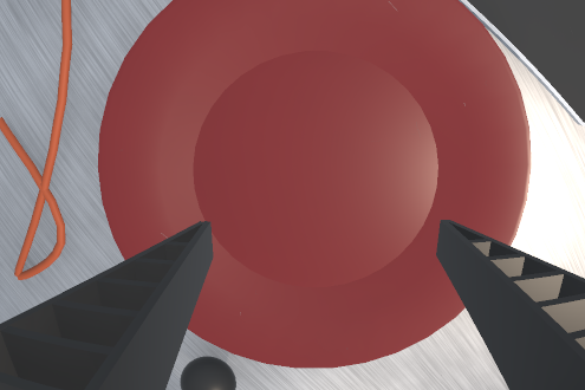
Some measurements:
> How deep is the phone relative to the fingertips, in the gripper's pointing direction? A rough figure will do. Spell it out.
Three inches.
> How deep is the plate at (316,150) relative to the fingertips, in the gripper's pointing direction? A rough figure will do. Spell it out.
Four inches.
> From the camera, how far is the ball? A rough figure will do. Spell it out.
Nine inches.
> how much do i slide the jaws over and up or down so they're lined up on the ball
A rough figure will do. Spell it out.
Left three inches, down five inches.
> How much do the fingers need to go left or right to get in line with the phone? A rough figure will do. Spell it out.
Right five inches.
